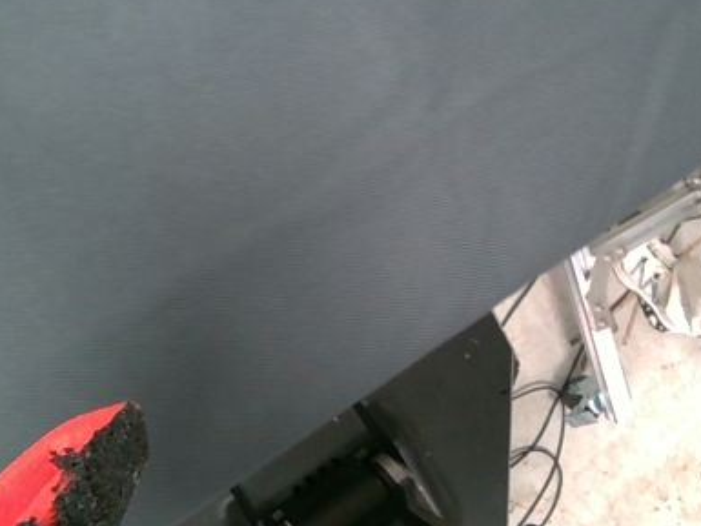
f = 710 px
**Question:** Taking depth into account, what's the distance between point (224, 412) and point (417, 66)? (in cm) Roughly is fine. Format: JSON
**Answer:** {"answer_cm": 12}

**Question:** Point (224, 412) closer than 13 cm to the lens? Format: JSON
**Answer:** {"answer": false}

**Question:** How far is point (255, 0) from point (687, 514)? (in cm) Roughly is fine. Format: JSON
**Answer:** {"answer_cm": 166}

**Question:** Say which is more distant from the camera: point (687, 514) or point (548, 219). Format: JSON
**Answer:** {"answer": "point (687, 514)"}

